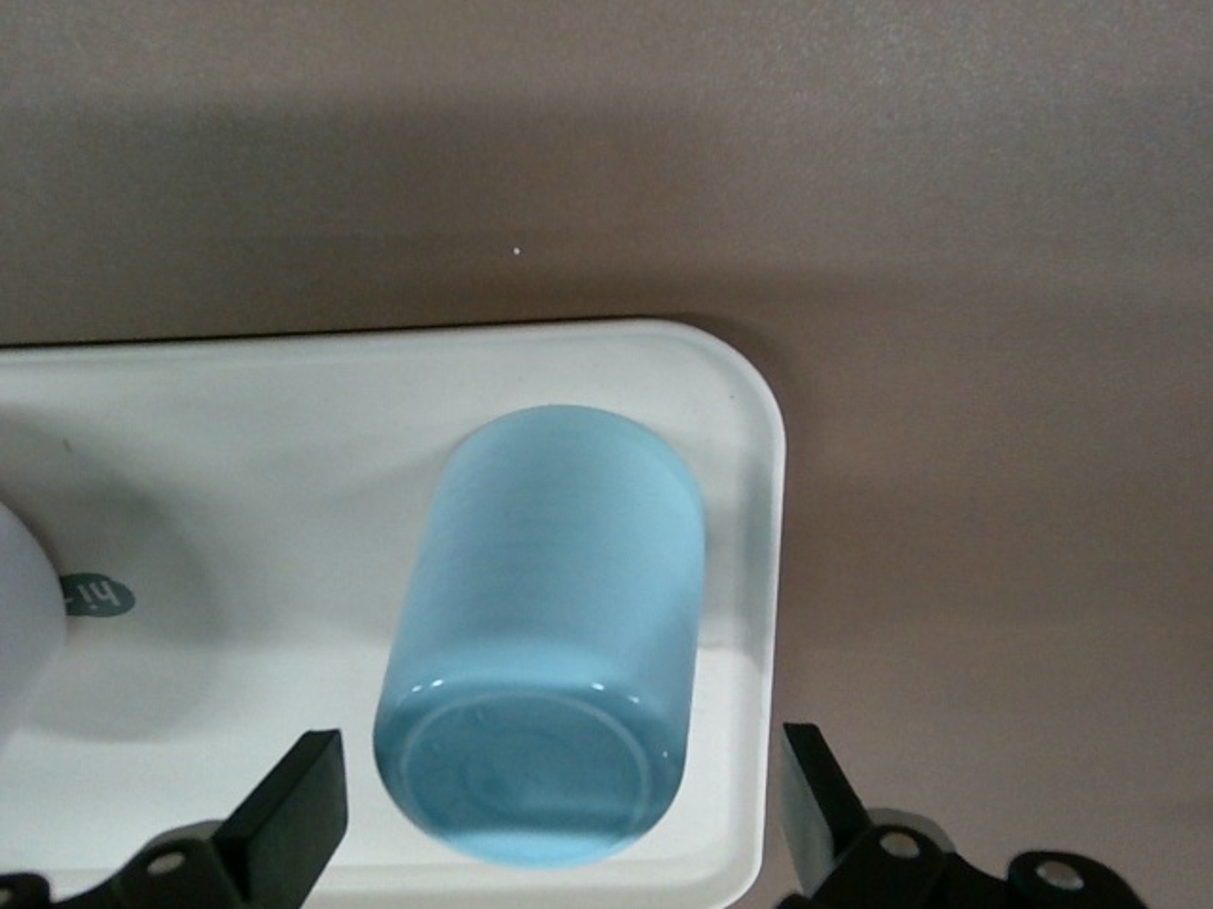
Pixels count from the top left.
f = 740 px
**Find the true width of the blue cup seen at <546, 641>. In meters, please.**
I'd put it at 0.059 m.

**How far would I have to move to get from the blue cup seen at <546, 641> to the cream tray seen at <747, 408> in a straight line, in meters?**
Estimated: 0.091 m.

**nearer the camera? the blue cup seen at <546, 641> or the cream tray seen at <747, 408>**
The blue cup is nearer.

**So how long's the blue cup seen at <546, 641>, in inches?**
It comes to about 4.1 in.

